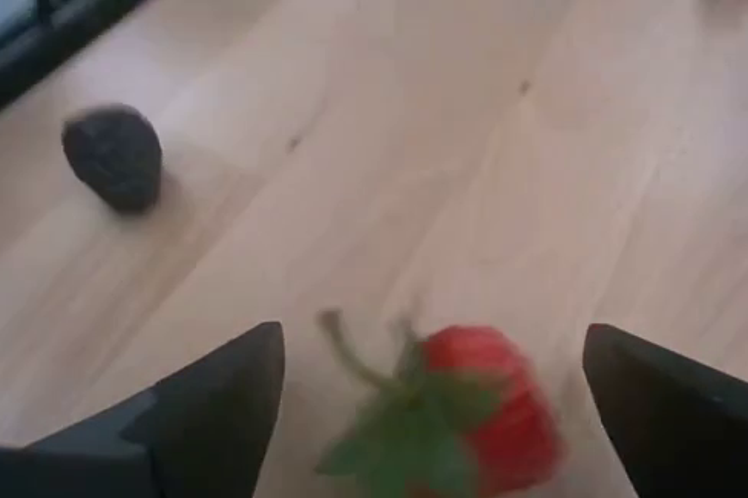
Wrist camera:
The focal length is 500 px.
* **the dark berry near (115,152) horizontal side vs hand:** Left.
* **L/R offset from the jaws to the red strawberry near (480,411):** 8 mm to the right.
* **vertical error from the gripper axis to the dark berry near (115,152), wrist view:** 41 mm up.
* **forward gap from fingertips along the gripper's pointing direction to the dark berry near (115,152):** 30 mm.
